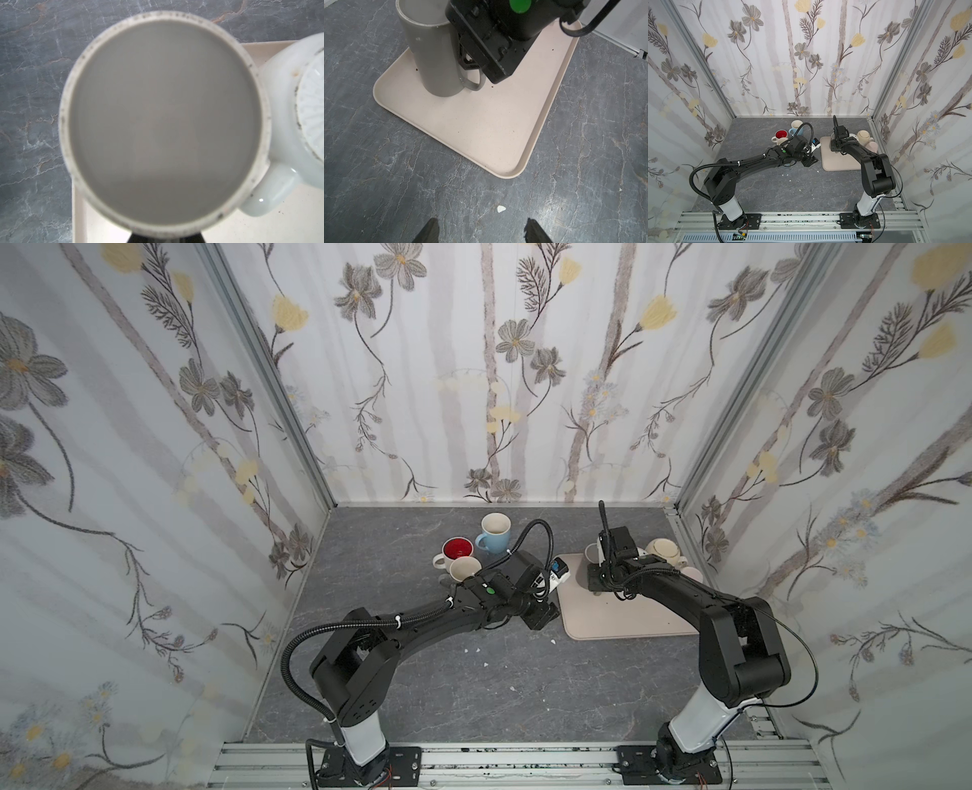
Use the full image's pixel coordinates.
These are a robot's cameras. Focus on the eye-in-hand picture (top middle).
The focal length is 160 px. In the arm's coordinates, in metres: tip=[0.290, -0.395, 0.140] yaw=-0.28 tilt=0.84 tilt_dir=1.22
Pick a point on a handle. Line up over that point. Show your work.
Handle: pixel (473, 85)
Where the gripper would land: (474, 212)
Gap right in the image ≈ -0.006 m
Gap up in the image ≈ 0.192 m
Image right, in the arm's axes = (cos(yaw), sin(yaw)) = (cos(-0.28), sin(-0.28)) = (0.961, -0.276)
Image up, in the arm's axes = (-sin(yaw), cos(yaw)) = (0.276, 0.961)
Move = gap right × image right + gap up × image up = -0.006 × (0.961, -0.276) + 0.192 × (0.276, 0.961) = (0.047, 0.186) m
New position = tip + move = (0.290, -0.395) + (0.047, 0.186) = (0.337, -0.209) m
Length of the move = √(0.047² + 0.186²) = 0.192 m
Lined up before moving (within 0.02 m)? 0.192 ≥ 0.02, so no
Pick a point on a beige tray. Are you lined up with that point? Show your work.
Beige tray: pixel (497, 134)
Where the gripper would land: (474, 212)
Gap right in the image ≈ 0.035 m
Gap up in the image ≈ 0.110 m
Image right, in the arm's axes = (cos(yaw), sin(yaw)) = (cos(-0.28), sin(-0.28)) = (0.961, -0.276)
Image up, in the arm's axes = (-sin(yaw), cos(yaw)) = (0.276, 0.961)
Move = gap right × image right + gap up × image up = 0.035 × (0.961, -0.276) + 0.110 × (0.276, 0.961) = (0.064, 0.096) m
New position = tip + move = (0.290, -0.395) + (0.064, 0.096) = (0.354, -0.299) m
Length of the move = √(0.064² + 0.096²) = 0.115 m
Lined up (within 0.02 m)? 0.115 ≥ 0.02, so no
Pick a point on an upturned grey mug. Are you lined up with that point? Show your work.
Upturned grey mug: pixel (432, 60)
Where the gripper would land: (474, 212)
Gap right in the image ≈ -0.060 m
Gap up in the image ≈ 0.169 m
Image right, in the arm's axes = (cos(yaw), sin(yaw)) = (cos(-0.28), sin(-0.28)) = (0.961, -0.276)
Image up, in the arm's axes = (-sin(yaw), cos(yaw)) = (0.276, 0.961)
Move = gap right × image right + gap up × image up = -0.060 × (0.961, -0.276) + 0.169 × (0.276, 0.961) = (-0.011, 0.179) m
New position = tip + move = (0.290, -0.395) + (-0.011, 0.179) = (0.279, -0.216) m
Length of the move = √((-0.011)² + 0.179²) = 0.179 m
Lined up (within 0.02 m)? 0.179 ≥ 0.02, so no
